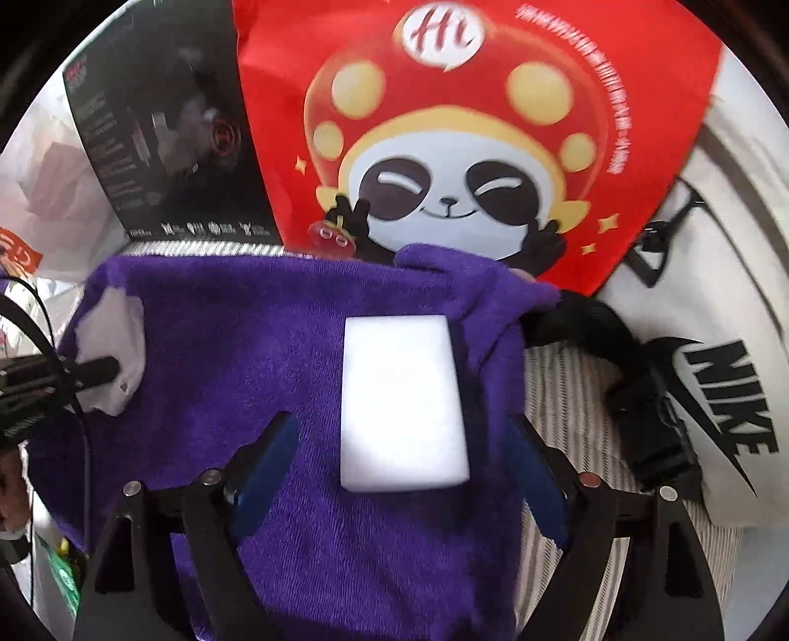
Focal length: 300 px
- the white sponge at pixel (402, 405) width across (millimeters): 50
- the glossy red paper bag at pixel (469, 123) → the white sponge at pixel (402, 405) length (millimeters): 125
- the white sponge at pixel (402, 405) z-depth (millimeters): 122
